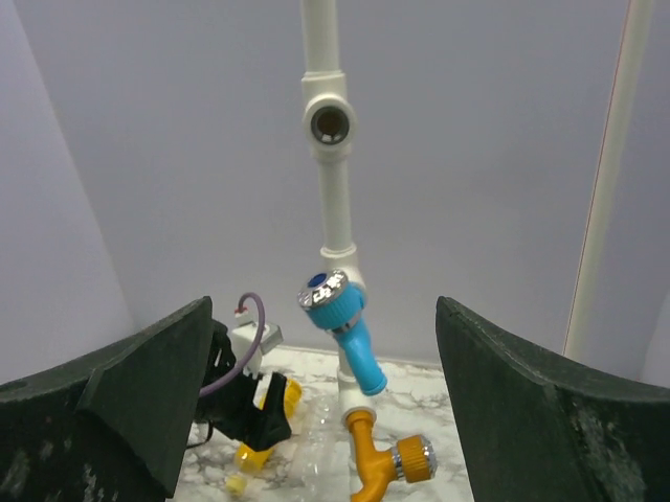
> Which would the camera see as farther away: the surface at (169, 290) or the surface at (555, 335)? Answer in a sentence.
Out of the surface at (169, 290) and the surface at (555, 335), the one further from the camera is the surface at (169, 290).
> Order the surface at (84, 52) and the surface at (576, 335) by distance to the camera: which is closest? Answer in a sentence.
Comparing how far the surface at (84, 52) and the surface at (576, 335) are from the camera, the nearer is the surface at (576, 335).
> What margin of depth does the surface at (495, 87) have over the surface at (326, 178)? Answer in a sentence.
With the surface at (326, 178) set to zero depth, the surface at (495, 87) sits at 30.9cm.
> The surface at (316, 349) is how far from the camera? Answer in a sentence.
The estimated depth of the surface at (316, 349) from the camera is 98.5cm.
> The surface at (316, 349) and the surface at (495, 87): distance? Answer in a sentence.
The distance of the surface at (316, 349) from the surface at (495, 87) is about 67.1cm.
